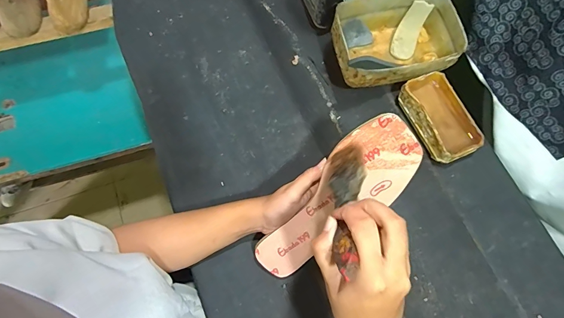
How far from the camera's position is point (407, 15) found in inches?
21.41

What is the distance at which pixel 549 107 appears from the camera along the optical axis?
1.743ft

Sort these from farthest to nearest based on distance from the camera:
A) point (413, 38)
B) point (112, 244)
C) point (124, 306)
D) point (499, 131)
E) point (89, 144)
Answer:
point (89, 144), point (499, 131), point (413, 38), point (112, 244), point (124, 306)

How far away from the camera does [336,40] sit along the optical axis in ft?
1.648

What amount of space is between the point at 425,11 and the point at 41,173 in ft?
2.724

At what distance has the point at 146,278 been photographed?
1.055ft

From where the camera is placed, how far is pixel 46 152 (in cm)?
75.3

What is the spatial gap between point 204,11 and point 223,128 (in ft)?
0.717

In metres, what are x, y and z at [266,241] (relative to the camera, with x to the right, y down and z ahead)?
(-0.019, 0.101, 0.419)

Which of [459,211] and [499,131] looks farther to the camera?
[499,131]

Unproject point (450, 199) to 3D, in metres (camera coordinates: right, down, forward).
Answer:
(0.238, 0.058, 0.481)

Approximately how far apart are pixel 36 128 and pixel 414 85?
802 mm

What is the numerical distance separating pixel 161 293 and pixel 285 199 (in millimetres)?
155

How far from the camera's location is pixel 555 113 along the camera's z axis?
20.93 inches

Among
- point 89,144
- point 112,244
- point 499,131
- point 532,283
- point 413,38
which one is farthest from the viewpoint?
point 89,144

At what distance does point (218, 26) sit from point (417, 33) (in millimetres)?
324

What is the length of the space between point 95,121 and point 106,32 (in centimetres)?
25.4

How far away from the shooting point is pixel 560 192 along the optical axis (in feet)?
1.847

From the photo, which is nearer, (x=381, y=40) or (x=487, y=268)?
(x=487, y=268)

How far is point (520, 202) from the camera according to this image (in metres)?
0.477

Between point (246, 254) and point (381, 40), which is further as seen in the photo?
point (381, 40)

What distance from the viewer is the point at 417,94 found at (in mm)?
522

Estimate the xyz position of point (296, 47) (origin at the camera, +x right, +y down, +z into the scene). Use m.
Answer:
(0.026, -0.197, 0.601)
